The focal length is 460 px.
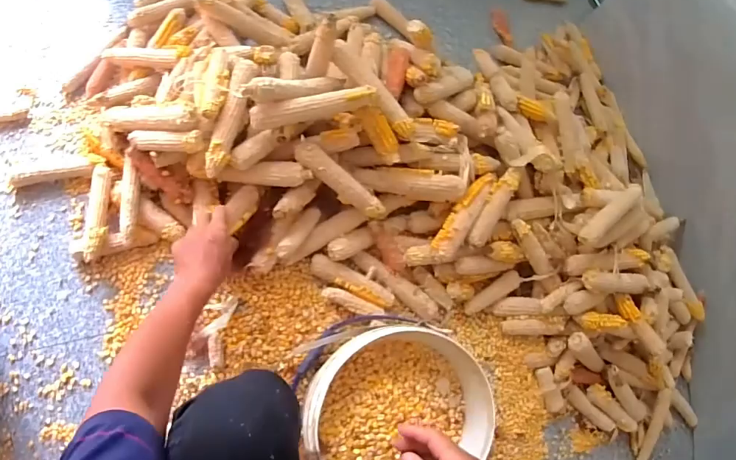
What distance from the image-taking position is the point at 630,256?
0.79 metres

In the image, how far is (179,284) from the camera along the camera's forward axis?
52.8 centimetres

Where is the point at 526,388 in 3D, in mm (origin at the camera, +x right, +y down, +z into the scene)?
(335, 319, 860)

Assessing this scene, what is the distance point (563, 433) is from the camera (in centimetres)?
86.4

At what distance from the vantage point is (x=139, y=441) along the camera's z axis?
11.09 inches

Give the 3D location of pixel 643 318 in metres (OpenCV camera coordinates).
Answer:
(0.571, 0.160, 0.793)

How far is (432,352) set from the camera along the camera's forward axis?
2.084 feet

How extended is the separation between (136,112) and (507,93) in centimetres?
71.4

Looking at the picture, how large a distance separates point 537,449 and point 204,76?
3.171 ft

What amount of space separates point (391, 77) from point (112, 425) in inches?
26.27

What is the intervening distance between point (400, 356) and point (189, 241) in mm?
337

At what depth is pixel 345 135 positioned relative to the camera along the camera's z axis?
72.7cm

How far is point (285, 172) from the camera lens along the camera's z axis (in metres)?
0.70

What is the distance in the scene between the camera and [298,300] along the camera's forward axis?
2.558 ft

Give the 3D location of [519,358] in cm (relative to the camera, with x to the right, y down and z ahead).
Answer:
(31.4, 25.4, 86.3)

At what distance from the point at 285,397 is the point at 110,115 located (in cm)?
61.8

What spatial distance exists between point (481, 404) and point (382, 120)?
47.2cm

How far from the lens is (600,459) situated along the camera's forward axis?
89.0 centimetres
